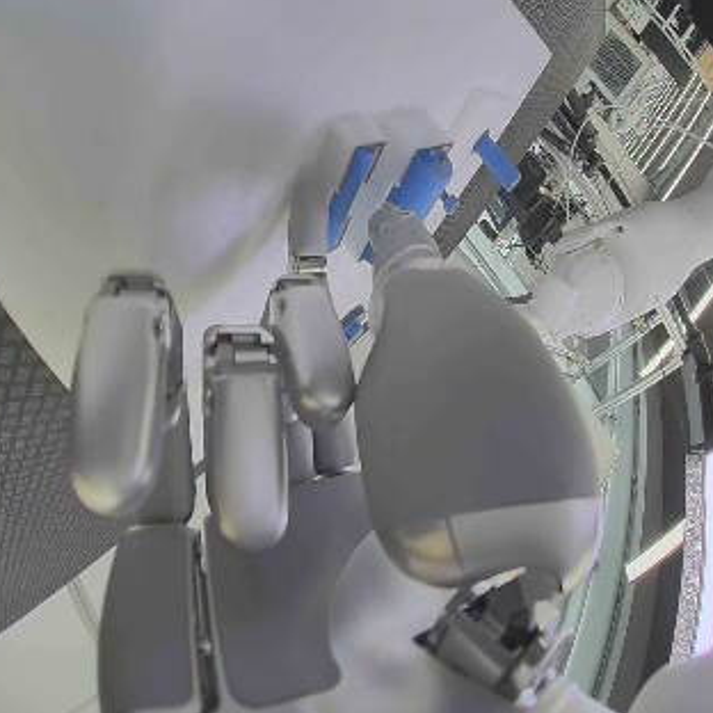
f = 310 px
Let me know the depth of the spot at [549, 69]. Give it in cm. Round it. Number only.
23
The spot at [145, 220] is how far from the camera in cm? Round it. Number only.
7
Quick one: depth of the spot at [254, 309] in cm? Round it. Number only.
16
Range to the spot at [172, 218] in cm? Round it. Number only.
8
